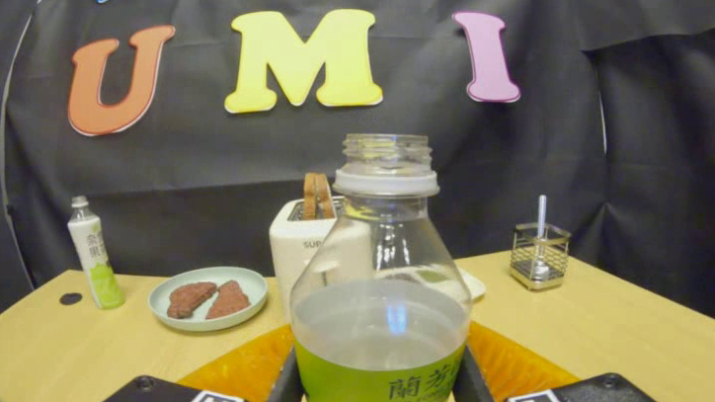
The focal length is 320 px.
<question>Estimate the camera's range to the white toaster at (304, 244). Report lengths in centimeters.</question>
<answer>33.8</answer>
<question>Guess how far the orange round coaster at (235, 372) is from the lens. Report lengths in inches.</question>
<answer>3.6</answer>
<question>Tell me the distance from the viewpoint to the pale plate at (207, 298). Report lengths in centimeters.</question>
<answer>44.7</answer>
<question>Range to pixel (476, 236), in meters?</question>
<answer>0.720</answer>
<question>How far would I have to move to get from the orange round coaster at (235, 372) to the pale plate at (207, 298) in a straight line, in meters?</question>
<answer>0.421</answer>
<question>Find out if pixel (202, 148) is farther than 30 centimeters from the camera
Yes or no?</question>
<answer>yes</answer>
